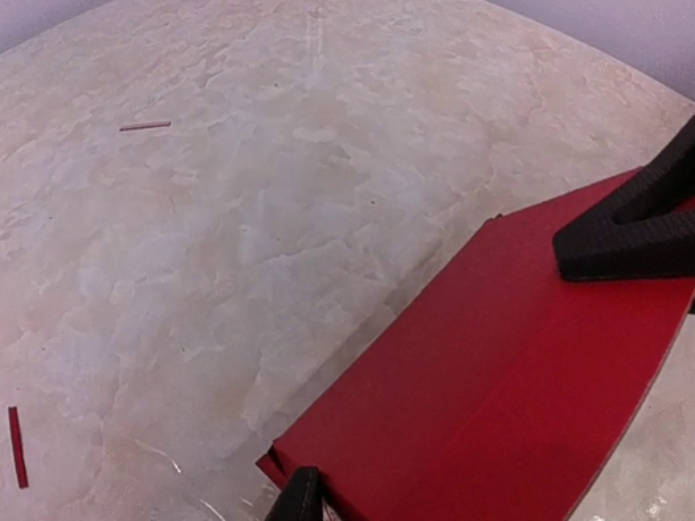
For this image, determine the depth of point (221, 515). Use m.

0.142 m

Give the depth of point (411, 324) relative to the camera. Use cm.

15.0 cm

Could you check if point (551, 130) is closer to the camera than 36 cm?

Yes

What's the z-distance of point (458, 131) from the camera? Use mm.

278 mm

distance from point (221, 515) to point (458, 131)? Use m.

0.244 m

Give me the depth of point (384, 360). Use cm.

14.1 cm

